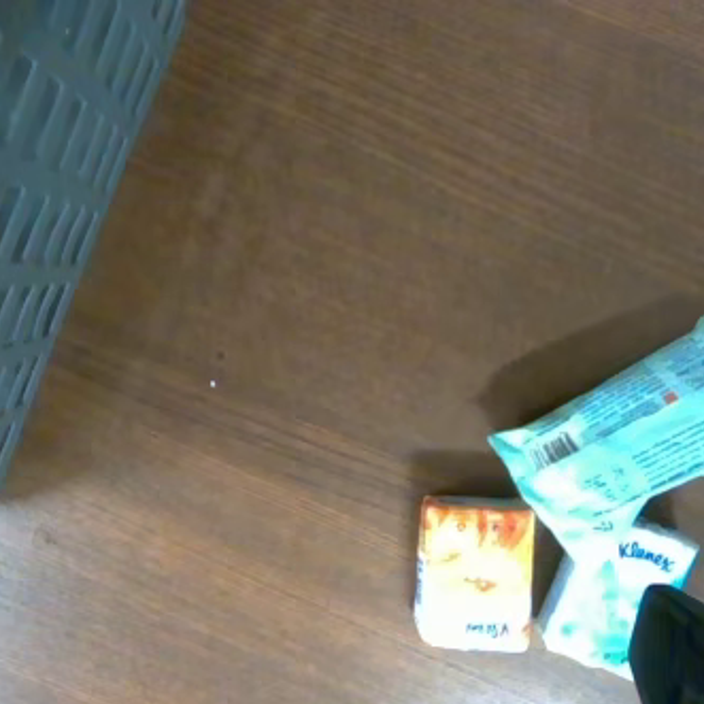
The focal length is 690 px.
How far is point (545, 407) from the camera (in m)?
0.36
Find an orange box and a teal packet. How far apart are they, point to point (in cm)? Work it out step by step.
Orange box: pixel (477, 532), depth ≈ 34.3 cm
Teal packet: pixel (675, 424), depth ≈ 32.0 cm
Gap in the image plane ≈ 10.3 cm
Depth gap = 34.3 − 32.0 = 2.3 cm
Total distance = √(gap in the image plane² + depth gap²) = √(10.3² + 2.3²) = 10.6 cm
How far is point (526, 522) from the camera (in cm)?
34.2
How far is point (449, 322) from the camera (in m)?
0.36
